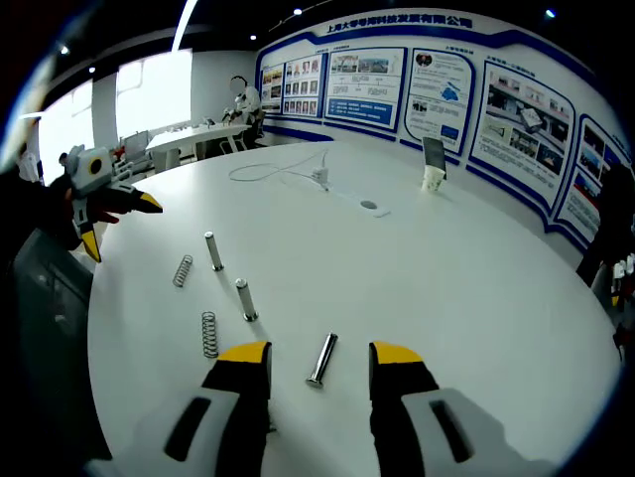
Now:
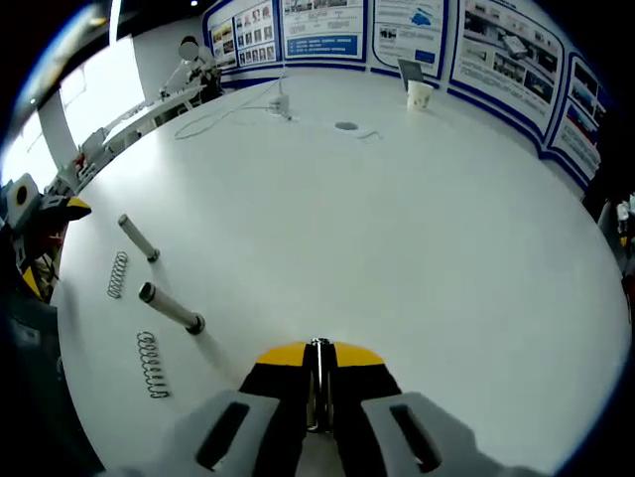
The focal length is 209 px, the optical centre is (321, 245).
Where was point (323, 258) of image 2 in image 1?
[340, 294]
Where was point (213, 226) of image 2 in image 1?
[269, 260]
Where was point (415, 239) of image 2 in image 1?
[400, 292]
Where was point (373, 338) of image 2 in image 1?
[363, 341]
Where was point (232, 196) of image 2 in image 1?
[283, 243]
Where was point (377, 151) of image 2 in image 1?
[388, 229]
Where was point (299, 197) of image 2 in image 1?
[329, 254]
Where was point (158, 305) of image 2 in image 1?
[242, 294]
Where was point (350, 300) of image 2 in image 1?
[353, 319]
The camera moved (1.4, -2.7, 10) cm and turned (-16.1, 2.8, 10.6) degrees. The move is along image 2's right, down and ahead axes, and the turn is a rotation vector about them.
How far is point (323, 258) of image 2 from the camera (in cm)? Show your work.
In image 1: (340, 294)
Lens distortion: small
Without the rotation = (340, 294) rotated by (16.1, -2.8, -10.6) degrees = (333, 231)
Disparity in y = 231 − 258 = -27 px
Pixels from centre = 231 − 245 = -14 px
Depth = (focal length × move down − pixels from centre × move ahead) ÷ disparity = (209 × (-2.7) − (-14) × 10) ÷ (-27) = (-564.3 − (-140)) ÷ (-27) = -424.3 ÷ (-27) = 15.7 cm
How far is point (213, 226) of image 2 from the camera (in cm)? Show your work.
In image 1: (269, 260)
Lens distortion: too large to triangulate
Estimated depth ≈ 18.3 cm
